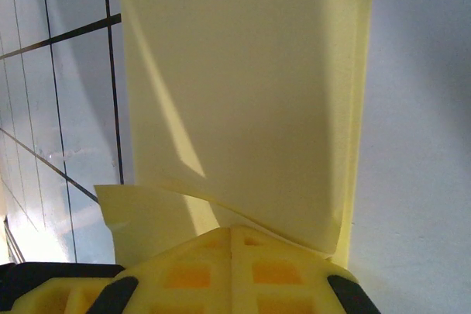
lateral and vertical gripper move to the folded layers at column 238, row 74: 0 cm to the right, 5 cm up
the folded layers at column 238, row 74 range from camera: 9 cm
